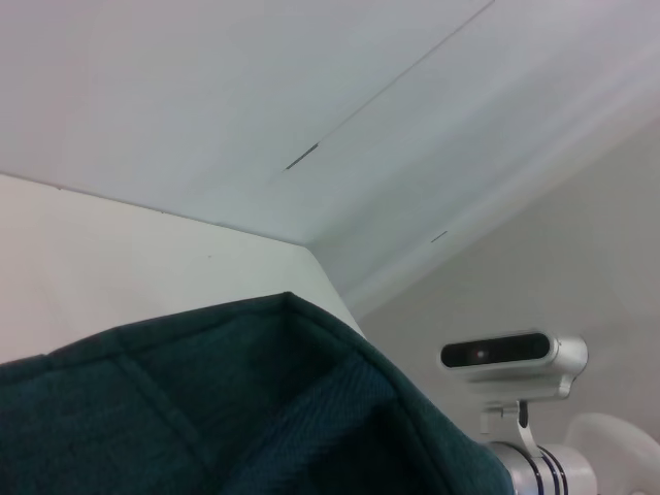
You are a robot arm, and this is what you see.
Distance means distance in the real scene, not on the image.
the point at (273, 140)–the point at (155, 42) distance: 7.7 in
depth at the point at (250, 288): 26.3 in
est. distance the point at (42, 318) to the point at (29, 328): 0.6 in
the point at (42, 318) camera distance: 15.4 in
